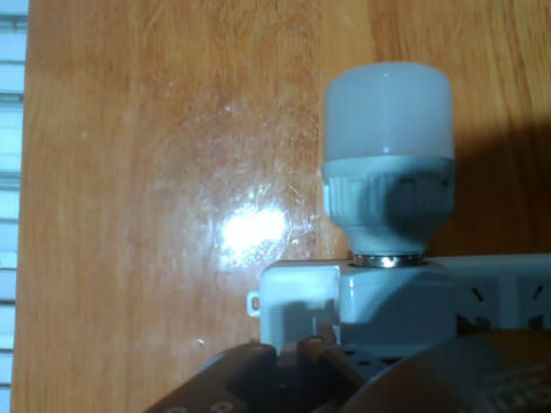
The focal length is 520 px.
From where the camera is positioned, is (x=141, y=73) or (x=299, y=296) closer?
(x=299, y=296)

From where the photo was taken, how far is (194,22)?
294 millimetres

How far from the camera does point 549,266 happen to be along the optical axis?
0.235 meters

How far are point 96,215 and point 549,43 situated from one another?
0.874 feet

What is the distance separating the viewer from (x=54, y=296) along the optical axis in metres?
0.293

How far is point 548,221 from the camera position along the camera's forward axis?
0.276 metres

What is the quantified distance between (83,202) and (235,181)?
8.6 centimetres

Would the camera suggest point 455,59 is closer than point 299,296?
No

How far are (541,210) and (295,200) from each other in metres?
0.133

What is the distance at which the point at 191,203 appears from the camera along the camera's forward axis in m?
0.290

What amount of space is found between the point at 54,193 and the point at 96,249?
39 millimetres

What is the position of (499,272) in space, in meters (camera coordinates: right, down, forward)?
(0.104, 0.031, 0.238)

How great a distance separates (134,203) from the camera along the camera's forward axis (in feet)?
0.959

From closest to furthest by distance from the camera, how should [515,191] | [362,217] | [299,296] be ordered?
[362,217] < [299,296] < [515,191]

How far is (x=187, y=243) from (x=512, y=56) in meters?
0.206

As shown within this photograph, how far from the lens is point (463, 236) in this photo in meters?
0.279

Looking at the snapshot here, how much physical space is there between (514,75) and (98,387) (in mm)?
285

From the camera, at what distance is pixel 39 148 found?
29.7 cm

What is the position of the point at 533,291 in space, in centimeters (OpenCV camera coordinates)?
(11.8, 3.9, 23.4)

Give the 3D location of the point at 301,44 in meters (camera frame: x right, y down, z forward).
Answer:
(0.014, -0.090, 0.289)

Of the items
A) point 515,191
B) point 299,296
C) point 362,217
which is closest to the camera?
point 362,217

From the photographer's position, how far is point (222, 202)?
0.948 ft

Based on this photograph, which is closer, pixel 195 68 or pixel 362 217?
pixel 362 217
